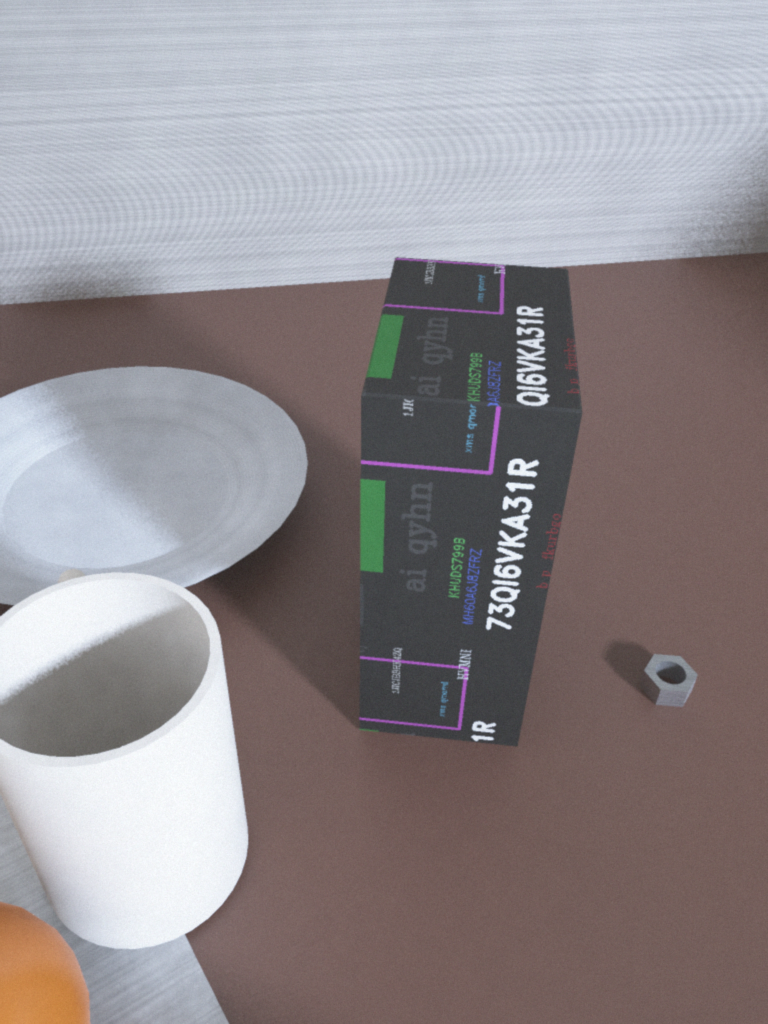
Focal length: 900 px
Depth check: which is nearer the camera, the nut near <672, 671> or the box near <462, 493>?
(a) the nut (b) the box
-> b
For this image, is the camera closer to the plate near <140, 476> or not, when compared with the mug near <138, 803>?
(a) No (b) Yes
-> a
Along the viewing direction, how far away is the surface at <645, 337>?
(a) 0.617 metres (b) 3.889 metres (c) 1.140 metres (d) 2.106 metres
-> a
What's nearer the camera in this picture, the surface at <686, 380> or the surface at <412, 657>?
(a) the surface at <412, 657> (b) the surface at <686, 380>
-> a
